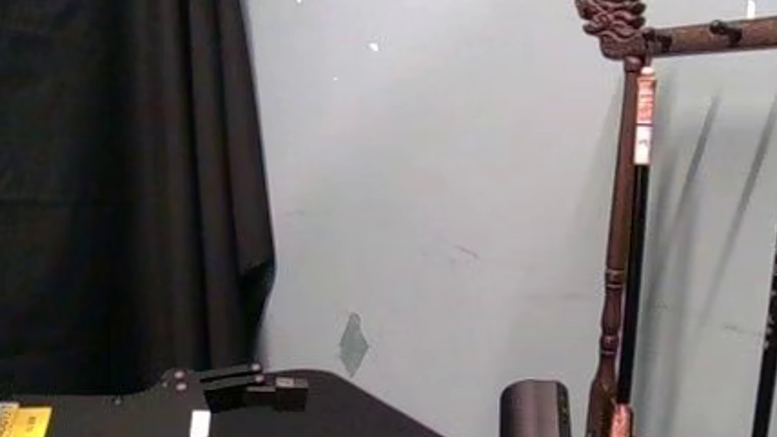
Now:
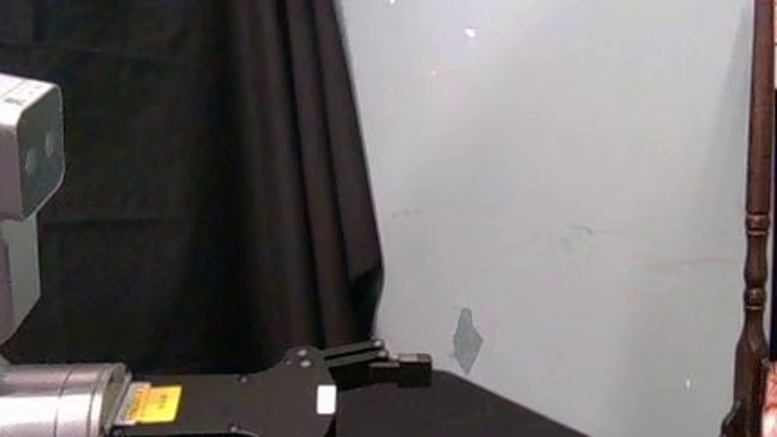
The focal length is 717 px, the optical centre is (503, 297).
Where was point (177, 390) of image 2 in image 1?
[46, 412]
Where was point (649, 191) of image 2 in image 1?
[530, 225]
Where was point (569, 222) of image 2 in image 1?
[456, 243]
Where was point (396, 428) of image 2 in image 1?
[276, 432]
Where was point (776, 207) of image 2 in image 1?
[629, 269]
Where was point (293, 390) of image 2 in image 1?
[166, 415]
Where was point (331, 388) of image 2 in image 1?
[205, 413]
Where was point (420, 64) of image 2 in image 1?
[322, 68]
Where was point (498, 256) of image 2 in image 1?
[388, 267]
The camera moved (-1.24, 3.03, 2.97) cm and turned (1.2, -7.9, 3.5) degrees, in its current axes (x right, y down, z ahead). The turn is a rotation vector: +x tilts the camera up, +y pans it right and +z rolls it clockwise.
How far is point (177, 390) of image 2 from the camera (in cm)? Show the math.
Same point in image 1: (46, 412)
Lens distortion: small
Corrected for the turn = (46, 412) rotated by (-1.2, 7.9, -3.5) degrees = (181, 442)
Shift in y = 442 - 390 = 52 px
Pixels from centre = 442 - 297 = 145 px
Depth = (focal length × move down - pixels from centre × move ahead) / shift = (717 × 3.03 - 145 × 2.97) / 52 = (2172.51 - 430.65) / 52 = 1741.86 / 52 = 33.5 cm
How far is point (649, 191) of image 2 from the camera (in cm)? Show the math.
Same point in image 1: (530, 225)
Lens distortion: small
Corrected for the turn = (530, 225) rotated by (-1.2, 7.9, -3.5) degrees = (626, 235)
Shift in y = 235 - 191 = 44 px
Pixels from centre = 235 - 297 = -62 px
Depth = (focal length × move down - pixels from centre × move ahead) / shift = (717 × 3.03 - (-62) × 2.97) / 44 = (2172.51 - (-184.14)) / 44 = 2356.65 / 44 = 53.6 cm
